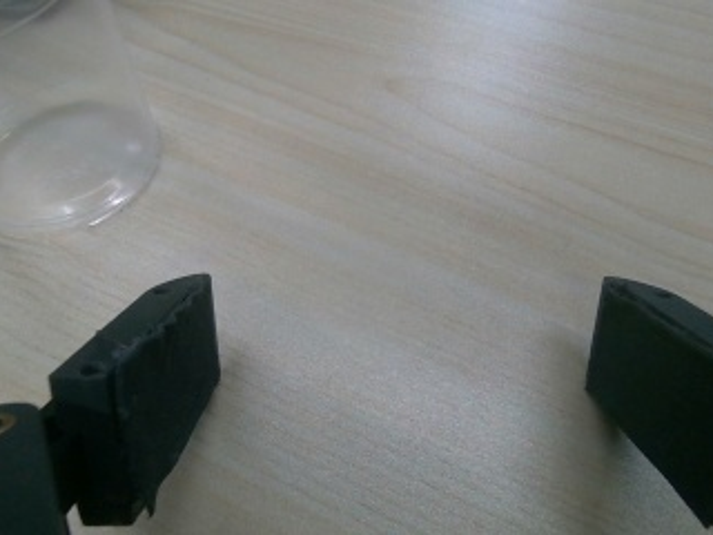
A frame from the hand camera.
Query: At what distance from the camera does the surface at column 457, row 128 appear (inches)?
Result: 5.4 in
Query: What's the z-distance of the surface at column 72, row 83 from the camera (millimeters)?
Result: 140 mm
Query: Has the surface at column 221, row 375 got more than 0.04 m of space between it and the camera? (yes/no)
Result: yes
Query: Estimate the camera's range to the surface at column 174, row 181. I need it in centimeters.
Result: 12.8 cm
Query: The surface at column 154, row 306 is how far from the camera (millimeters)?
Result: 74 mm
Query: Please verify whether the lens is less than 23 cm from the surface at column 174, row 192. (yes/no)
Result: yes
